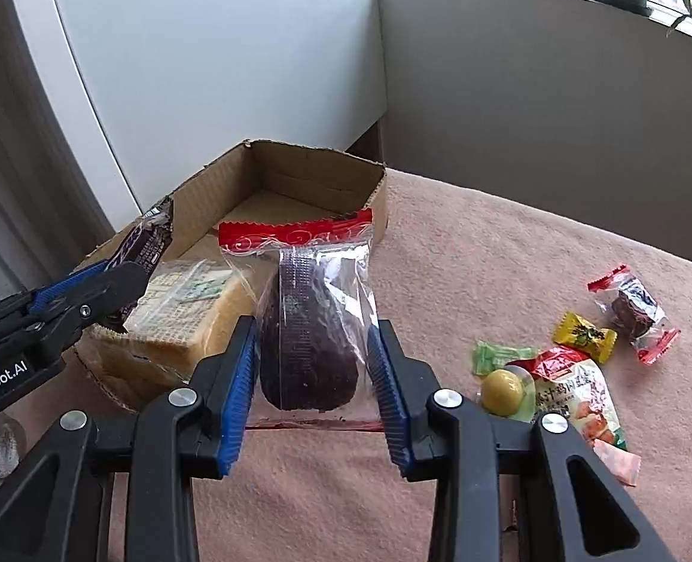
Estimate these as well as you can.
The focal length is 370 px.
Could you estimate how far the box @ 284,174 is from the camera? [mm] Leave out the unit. 361
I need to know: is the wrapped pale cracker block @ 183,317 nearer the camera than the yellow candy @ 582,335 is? Yep.
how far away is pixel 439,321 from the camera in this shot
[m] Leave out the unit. 0.266
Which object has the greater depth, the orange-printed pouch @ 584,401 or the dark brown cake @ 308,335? orange-printed pouch
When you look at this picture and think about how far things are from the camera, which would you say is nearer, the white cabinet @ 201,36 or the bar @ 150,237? bar
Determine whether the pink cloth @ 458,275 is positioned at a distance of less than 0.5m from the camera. Yep.
